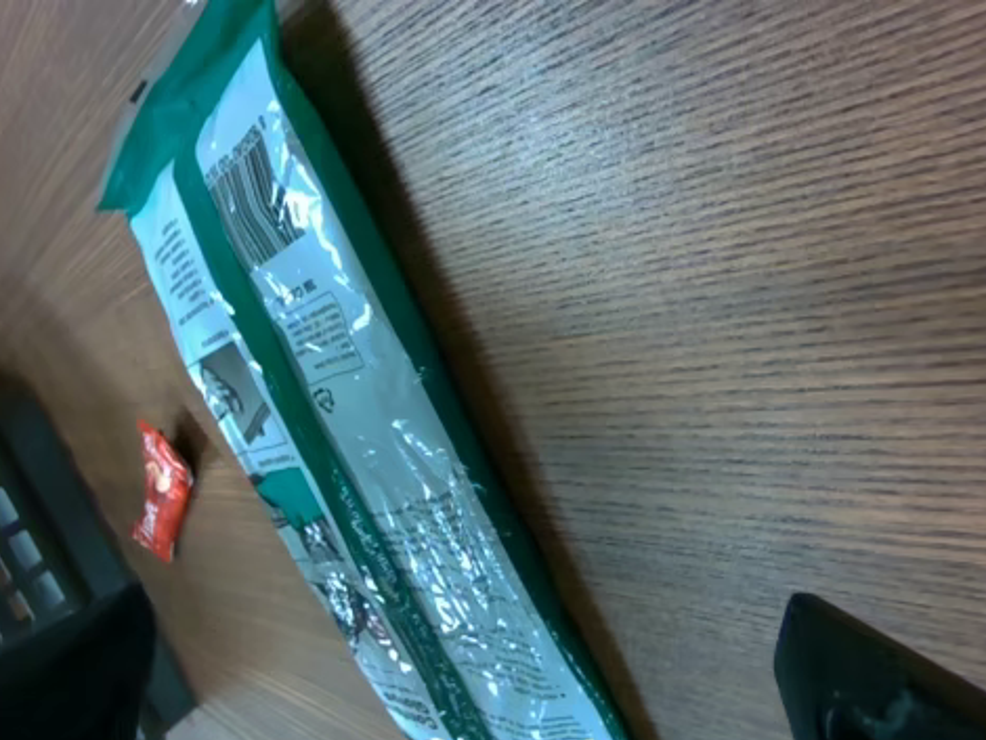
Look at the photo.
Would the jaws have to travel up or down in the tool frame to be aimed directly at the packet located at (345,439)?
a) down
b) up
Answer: a
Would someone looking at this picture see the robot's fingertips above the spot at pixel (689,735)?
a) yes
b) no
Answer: a
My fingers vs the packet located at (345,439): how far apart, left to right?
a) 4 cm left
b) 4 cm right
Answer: a
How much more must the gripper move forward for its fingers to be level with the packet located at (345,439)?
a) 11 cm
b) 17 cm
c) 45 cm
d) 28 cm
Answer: a
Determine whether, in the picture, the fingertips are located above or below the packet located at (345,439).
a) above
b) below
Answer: b
